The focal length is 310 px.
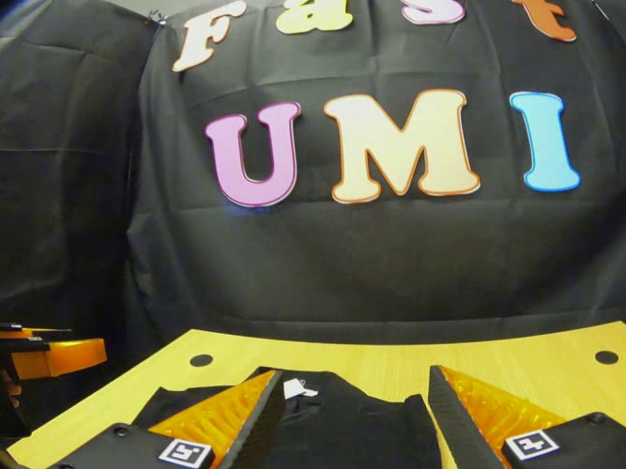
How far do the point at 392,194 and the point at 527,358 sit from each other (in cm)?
50.1

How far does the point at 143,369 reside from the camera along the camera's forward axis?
546mm

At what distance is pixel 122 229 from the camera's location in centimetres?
88.5

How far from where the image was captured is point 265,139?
30.53 inches

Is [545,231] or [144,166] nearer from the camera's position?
[545,231]

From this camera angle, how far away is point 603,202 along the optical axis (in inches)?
20.68

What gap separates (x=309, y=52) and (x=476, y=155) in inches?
21.11

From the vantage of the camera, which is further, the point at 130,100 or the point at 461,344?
the point at 130,100

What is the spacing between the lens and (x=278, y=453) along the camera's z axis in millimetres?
310

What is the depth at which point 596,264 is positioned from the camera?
0.55 metres

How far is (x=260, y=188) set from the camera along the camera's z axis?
796mm

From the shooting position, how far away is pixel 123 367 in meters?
0.82

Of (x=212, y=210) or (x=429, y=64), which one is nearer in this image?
(x=429, y=64)

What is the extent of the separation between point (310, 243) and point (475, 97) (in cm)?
59.3

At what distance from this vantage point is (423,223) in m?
0.69

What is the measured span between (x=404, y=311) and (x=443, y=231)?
0.819 ft

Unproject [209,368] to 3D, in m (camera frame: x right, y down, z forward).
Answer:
(-0.222, 0.303, 0.558)

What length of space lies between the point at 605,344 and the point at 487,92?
0.71 meters

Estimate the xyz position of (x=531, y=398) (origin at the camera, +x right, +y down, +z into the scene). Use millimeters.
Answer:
(330, 276, 317)

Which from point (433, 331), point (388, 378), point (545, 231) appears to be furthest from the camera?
point (433, 331)

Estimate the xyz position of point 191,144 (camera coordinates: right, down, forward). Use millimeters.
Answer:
(-363, -309, 840)

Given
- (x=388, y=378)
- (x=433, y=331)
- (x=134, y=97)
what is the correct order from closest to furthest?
1. (x=388, y=378)
2. (x=433, y=331)
3. (x=134, y=97)

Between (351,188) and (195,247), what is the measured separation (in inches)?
19.32
